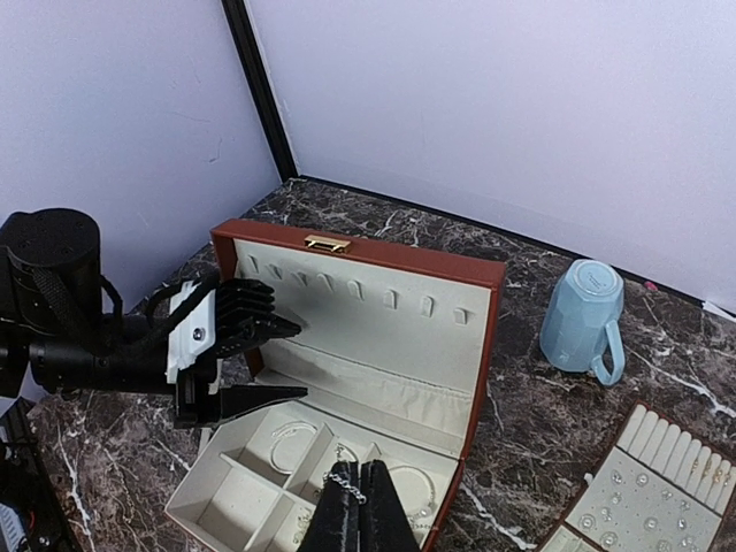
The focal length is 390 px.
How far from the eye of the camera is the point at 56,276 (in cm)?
16.1

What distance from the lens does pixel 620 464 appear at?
282mm

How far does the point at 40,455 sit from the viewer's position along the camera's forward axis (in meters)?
0.415

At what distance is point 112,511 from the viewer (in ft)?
1.158

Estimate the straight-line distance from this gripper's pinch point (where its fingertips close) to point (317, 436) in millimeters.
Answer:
293

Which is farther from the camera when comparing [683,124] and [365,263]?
[683,124]

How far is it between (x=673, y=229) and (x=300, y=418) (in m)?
0.519

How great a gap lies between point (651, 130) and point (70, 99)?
2.614 feet

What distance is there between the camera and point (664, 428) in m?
0.292

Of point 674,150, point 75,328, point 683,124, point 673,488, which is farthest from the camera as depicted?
point 674,150

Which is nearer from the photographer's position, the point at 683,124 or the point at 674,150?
the point at 683,124

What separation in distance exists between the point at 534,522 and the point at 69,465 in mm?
573

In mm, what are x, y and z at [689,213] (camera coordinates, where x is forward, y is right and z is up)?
(371, 419, 80)

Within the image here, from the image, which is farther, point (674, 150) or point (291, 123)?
point (291, 123)

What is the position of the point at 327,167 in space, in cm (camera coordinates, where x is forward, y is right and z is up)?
(78.5, -6.2, 22.4)

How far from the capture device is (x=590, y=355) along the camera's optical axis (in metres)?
0.363

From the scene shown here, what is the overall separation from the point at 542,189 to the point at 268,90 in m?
0.550

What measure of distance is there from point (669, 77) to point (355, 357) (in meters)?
0.444

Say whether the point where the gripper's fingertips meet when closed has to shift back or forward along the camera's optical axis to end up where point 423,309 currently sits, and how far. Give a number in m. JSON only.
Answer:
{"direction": "forward", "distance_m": 0.172}

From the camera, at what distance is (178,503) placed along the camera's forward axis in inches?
12.21

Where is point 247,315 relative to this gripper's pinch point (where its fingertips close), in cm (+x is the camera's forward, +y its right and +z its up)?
(9.9, -5.6, 3.2)

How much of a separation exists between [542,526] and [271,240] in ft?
1.131

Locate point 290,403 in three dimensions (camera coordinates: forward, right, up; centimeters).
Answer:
(37.2, -6.6, -12.4)

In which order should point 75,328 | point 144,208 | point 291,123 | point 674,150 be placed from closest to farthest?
point 75,328
point 674,150
point 144,208
point 291,123

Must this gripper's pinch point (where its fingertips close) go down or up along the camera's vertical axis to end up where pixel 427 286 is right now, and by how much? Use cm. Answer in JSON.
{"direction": "up", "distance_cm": 4.5}

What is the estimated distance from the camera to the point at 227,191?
0.764 metres

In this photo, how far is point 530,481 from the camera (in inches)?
12.50
